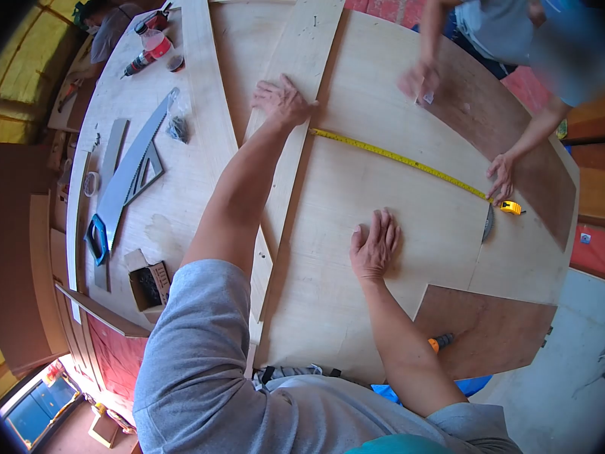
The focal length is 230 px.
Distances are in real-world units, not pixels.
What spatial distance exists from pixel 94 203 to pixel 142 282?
35.0cm

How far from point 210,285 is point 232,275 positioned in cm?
2.8

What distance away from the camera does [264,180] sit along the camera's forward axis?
0.376 meters

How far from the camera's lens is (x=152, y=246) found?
593 millimetres

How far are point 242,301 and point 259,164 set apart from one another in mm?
220

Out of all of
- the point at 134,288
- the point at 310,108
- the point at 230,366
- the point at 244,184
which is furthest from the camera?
the point at 134,288

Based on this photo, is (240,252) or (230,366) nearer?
(230,366)

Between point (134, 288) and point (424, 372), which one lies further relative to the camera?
point (134, 288)

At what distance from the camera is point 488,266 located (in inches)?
23.65

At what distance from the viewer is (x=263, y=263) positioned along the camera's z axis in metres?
0.557

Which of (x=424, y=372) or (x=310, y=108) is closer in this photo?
(x=424, y=372)

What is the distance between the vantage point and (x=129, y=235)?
58.7 cm

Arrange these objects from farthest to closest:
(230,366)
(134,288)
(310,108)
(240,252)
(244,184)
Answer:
(134,288) > (310,108) > (244,184) > (240,252) > (230,366)

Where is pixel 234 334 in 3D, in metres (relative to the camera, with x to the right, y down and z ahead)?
(-0.067, 0.105, 0.204)

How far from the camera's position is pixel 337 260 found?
59.9 cm

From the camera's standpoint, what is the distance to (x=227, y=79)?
536mm

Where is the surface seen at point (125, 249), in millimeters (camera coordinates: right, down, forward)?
(-572, 66, 589)

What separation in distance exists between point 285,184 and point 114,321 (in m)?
0.914

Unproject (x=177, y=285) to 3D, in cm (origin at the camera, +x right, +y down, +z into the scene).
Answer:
(-13.6, 6.2, 22.2)

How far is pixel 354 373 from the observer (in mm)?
642

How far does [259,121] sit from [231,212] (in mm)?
340

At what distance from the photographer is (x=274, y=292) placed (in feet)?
1.989

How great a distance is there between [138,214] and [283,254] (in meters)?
0.463
